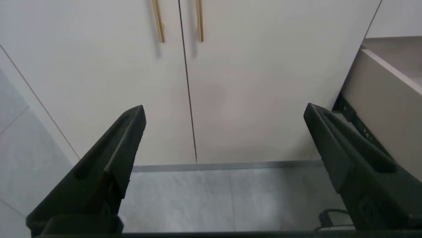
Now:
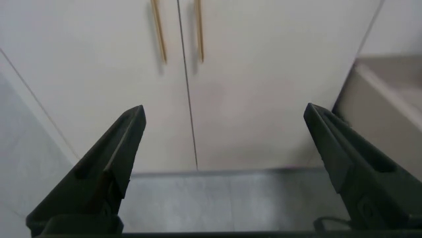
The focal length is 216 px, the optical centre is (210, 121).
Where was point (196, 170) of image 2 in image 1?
[196, 163]
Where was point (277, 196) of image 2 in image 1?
[279, 190]
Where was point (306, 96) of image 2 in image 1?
[310, 83]
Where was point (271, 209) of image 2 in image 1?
[273, 204]
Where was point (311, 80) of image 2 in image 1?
[316, 66]
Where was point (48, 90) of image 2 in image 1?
[40, 74]
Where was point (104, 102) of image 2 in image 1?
[99, 88]
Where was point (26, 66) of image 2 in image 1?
[16, 48]
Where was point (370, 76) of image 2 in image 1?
[378, 60]
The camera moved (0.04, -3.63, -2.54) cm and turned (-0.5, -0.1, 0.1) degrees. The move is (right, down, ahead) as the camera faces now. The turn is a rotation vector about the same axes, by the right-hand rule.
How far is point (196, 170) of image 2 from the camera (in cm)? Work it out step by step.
Match in image 1: (196, 163)
Lens distortion: small
Corrected for the turn = (196, 163) rotated by (0.5, 0.1, -0.1) degrees = (196, 161)
Shift in y = 161 - 170 = -9 px, too small to triangulate
Depth ~ 79.8 cm
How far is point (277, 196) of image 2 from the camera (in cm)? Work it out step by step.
Match in image 1: (279, 190)
Lens distortion: small
Corrected for the turn = (279, 190) rotated by (0.5, 0.1, -0.1) degrees = (279, 188)
Shift in y = 188 - 196 = -8 px, too small to triangulate
Depth ~ 83.5 cm
